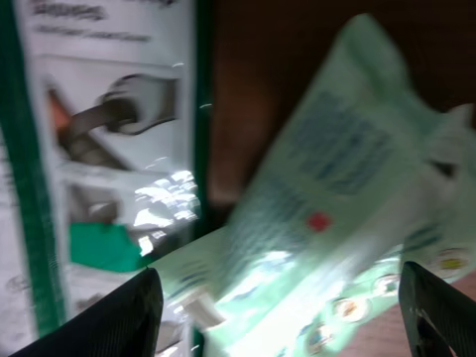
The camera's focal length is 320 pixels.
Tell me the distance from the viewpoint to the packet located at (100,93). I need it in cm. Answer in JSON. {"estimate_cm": 11.1}
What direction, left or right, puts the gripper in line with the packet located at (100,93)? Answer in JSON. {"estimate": "left"}
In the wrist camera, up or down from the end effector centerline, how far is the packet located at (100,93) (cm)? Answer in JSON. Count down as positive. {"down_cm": -5.1}
